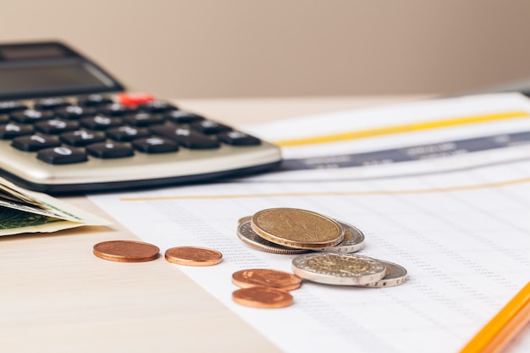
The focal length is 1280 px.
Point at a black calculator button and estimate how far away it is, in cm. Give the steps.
Pixel: (185, 136)
Edge pixels: (151, 128), (219, 145)
Span in the image = sqrt((219 - 151)**2 + (145 - 128)**2) = 70 px
Physical span ~ 2.5 cm
Distance from the camera = focal length * physical span / span in the image = 1280 * 2.5 / 70 = 45.7 cm
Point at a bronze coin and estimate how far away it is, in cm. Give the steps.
Pixel: (266, 278)
Edge pixels: (232, 277), (300, 281)
Span in the image = sqrt((300 - 232)**2 + (281 - 277)**2) = 68 px
Physical span ~ 1.7 cm
Distance from the camera = focal length * physical span / span in the image = 1280 * 1.7 / 68 = 32.0 cm
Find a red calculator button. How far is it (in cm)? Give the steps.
Pixel: (135, 98)
Edge pixels: (118, 99), (154, 98)
Span in the image = sqrt((154 - 118)**2 + (99 - 98)**2) = 36 px
Physical span ~ 1.4 cm
Distance from the camera = focal length * physical span / span in the image = 1280 * 1.4 / 36 = 49.8 cm
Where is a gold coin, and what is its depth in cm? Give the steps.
Pixel: (297, 228)
Edge pixels: (251, 221), (343, 235)
Span in the image = sqrt((343 - 251)**2 + (235 - 221)**2) = 93 px
Physical span ~ 2.6 cm
Distance from the camera = focal length * physical span / span in the image = 1280 * 2.6 / 93 = 35.8 cm
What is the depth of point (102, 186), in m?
0.406
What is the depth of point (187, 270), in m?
0.331
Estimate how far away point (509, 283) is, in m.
0.331
